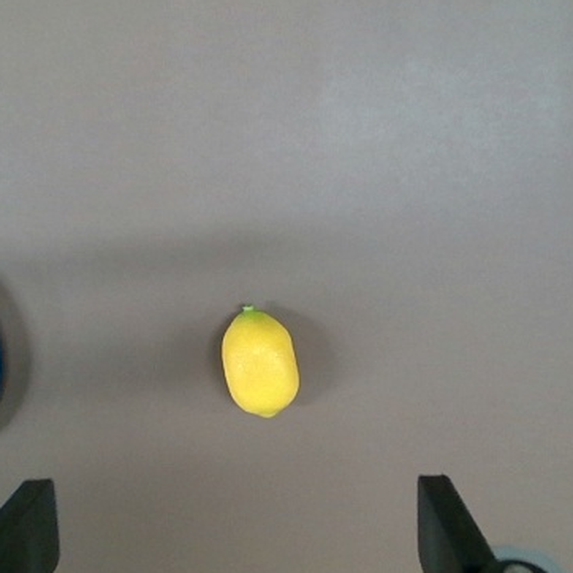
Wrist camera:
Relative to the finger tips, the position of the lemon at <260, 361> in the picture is higher.
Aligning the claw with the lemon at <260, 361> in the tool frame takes 1 millimetre left and 56 millimetres down.
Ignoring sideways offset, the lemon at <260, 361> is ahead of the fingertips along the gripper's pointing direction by 317 millimetres.
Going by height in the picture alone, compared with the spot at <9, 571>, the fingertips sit higher.
